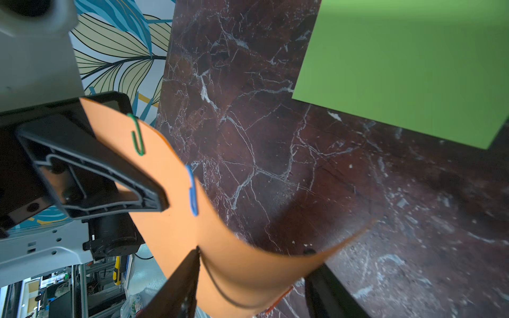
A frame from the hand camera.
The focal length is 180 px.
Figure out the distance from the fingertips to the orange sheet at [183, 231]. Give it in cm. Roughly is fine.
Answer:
The orange sheet at [183, 231] sits 4 cm from the gripper's fingertips.
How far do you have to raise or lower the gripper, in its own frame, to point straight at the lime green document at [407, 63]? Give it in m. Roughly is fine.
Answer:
In the gripper frame, the vertical correction needed to align with the lime green document at [407, 63] is 0.09 m up.
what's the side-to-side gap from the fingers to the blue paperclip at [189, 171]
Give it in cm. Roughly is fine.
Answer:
The side offset from the fingertips to the blue paperclip at [189, 171] works out to 3 cm left.
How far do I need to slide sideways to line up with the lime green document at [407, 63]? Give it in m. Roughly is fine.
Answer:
Centering the tool tip on the lime green document at [407, 63] calls for a sideways translation of 0.12 m right.
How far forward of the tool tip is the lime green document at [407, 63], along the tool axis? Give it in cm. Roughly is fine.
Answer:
Along where the gripper points, the separation between its tips and the lime green document at [407, 63] is 9 cm.
